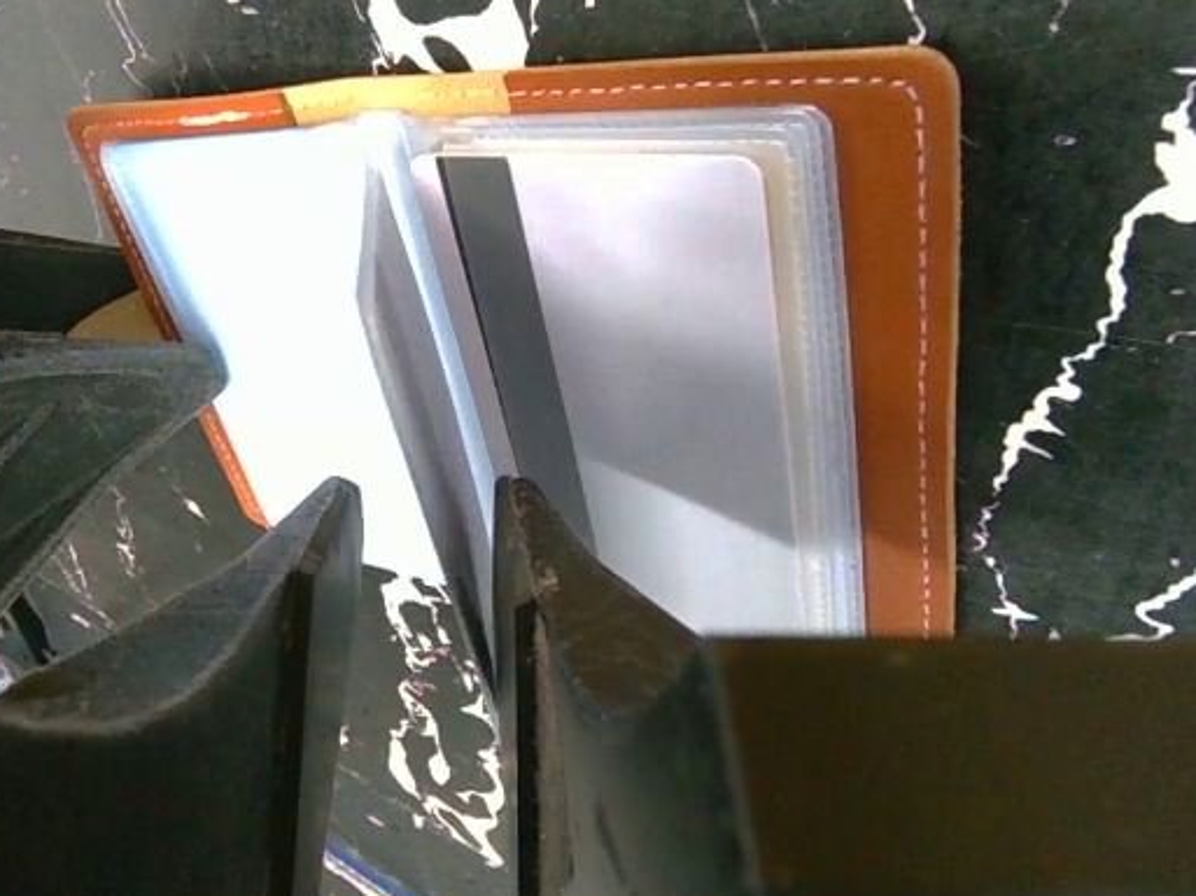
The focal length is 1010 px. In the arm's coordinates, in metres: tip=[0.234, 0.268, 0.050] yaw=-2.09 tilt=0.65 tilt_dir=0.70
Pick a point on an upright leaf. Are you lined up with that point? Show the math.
Upright leaf: at (399, 346)
Where the gripper would land if it went straight down: (516, 405)
Error right in the picture ≈ -0.013 m
Error up in the picture ≈ 0.013 m
Picture right, in the arm's axes = (cos(yaw), sin(yaw)) = (cos(-2.09), sin(-2.09)) = (-0.496, -0.868)
Picture up, in the arm's axes = (-sin(yaw), cos(yaw)) = (0.868, -0.496)
Move = error right × picture right + error up × picture up = -0.013 × (-0.496, -0.868) + 0.013 × (0.868, -0.496) = (0.018, 0.005) m
New position = tip + move = (0.234, 0.268) + (0.018, 0.005) = (0.252, 0.273) m
Length of the move = √(0.018² + 0.005²) = 0.019 m
Lined up (within 0.02 m)? 0.019 < 0.02, so yes
